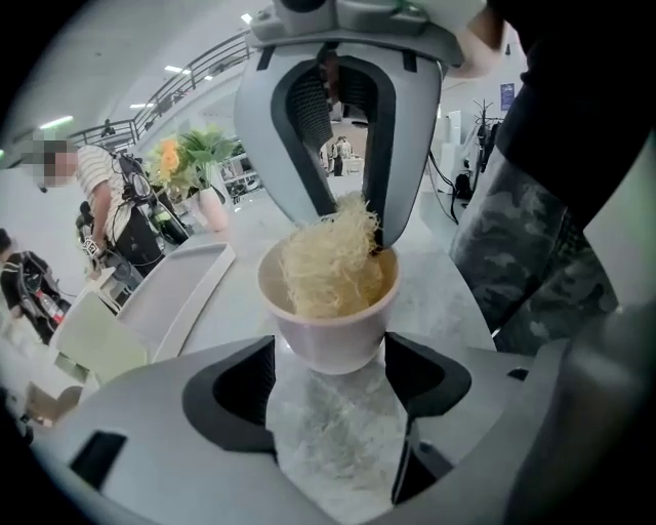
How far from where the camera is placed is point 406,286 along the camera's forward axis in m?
0.171

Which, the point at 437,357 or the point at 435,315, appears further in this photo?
the point at 435,315

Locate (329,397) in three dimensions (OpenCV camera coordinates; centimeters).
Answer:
(0.0, 10.4, 9.6)

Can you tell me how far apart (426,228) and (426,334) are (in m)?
0.219

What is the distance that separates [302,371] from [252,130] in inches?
6.68

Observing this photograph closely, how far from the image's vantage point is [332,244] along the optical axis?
0.218ft

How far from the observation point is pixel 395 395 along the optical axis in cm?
9.0

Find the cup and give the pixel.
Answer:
[331,323]

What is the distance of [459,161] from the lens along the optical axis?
222.2 centimetres

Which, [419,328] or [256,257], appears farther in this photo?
[256,257]

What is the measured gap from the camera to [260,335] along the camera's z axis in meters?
0.143

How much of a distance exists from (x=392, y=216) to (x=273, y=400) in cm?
15.6

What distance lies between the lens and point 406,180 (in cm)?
6.4

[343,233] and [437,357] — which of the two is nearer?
[437,357]

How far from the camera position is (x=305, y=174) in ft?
0.220

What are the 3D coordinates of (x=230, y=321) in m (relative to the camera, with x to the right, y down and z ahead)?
(-0.117, 0.072, 0.158)

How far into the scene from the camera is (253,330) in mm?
148

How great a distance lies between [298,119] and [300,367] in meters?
0.175
